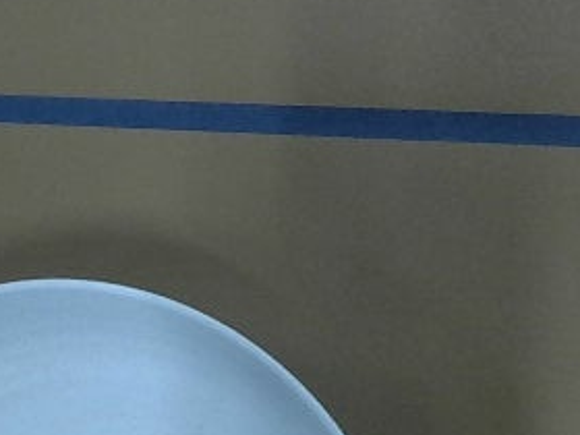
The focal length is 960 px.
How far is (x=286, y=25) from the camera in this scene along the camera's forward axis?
328 millimetres

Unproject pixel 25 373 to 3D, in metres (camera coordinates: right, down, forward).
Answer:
(-0.091, 0.054, 0.344)

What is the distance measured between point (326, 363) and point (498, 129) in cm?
9.7

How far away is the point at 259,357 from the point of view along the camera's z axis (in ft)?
0.98

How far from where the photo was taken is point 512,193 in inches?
12.13

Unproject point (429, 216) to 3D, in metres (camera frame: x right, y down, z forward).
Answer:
(0.046, 0.000, 0.315)

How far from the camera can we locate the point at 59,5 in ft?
1.15

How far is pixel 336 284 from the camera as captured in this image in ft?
1.06

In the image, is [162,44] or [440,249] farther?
[162,44]

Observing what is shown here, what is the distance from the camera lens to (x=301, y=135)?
327 millimetres

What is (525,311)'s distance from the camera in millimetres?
307

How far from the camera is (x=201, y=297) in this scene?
1.100ft

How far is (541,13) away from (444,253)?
85 millimetres

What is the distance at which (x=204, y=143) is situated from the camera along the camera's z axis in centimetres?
33.5

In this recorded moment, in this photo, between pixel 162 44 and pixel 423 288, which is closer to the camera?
pixel 423 288

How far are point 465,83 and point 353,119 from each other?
39mm

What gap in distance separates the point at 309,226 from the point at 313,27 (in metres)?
0.07

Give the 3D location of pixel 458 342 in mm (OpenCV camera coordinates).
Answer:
(56, 41, 312)

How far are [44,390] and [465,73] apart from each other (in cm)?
18.2

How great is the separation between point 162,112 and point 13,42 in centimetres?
6.2
